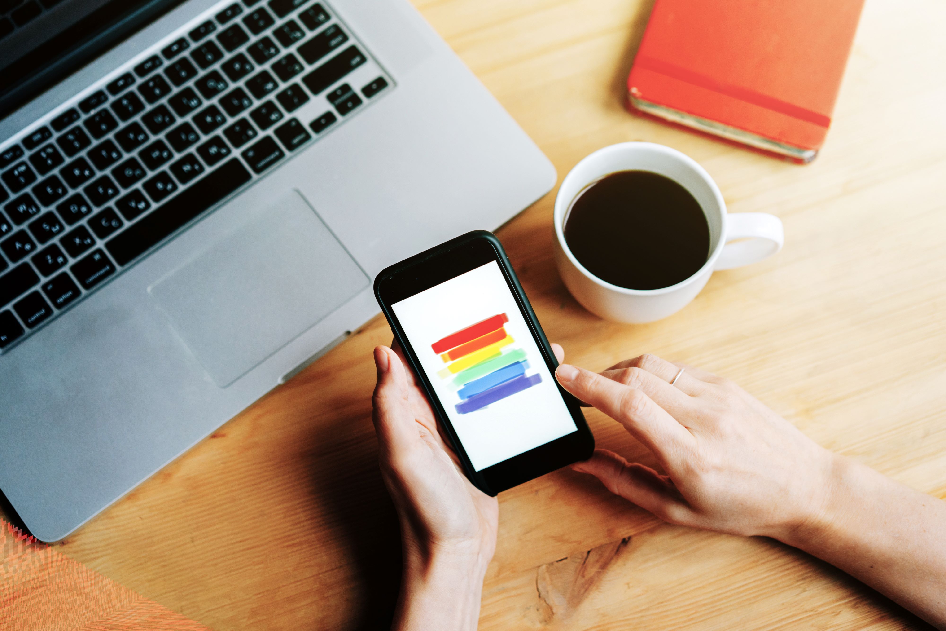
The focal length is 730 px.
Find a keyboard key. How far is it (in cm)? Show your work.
Pixel: (178, 212)
Edge pixels: (114, 255), (244, 166)
Size in the image = sqrt((244 - 114)^2 + (255 - 166)^2) = 158 px
Real size: about 9.3 cm
Depth = focal length * real size / size in the image = 730 * 9.3 / 158 = 43.0 cm
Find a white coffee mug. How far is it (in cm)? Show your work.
Pixel: (723, 234)
Edge pixels: (556, 239), (781, 226)
Size in the image = sqrt((781 - 556)^2 + (239 - 226)^2) = 225 px
Real size: about 11.8 cm
Depth = focal length * real size / size in the image = 730 * 11.8 / 225 = 38.3 cm
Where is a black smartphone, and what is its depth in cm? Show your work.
Pixel: (483, 361)
Edge pixels: (424, 252), (543, 473)
Size in the image = sqrt((543 - 424)^2 + (473 - 252)^2) = 251 px
Real size: about 13.4 cm
Depth = focal length * real size / size in the image = 730 * 13.4 / 251 = 39.0 cm
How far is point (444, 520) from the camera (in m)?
0.38
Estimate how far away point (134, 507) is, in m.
0.43
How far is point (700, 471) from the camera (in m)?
0.36
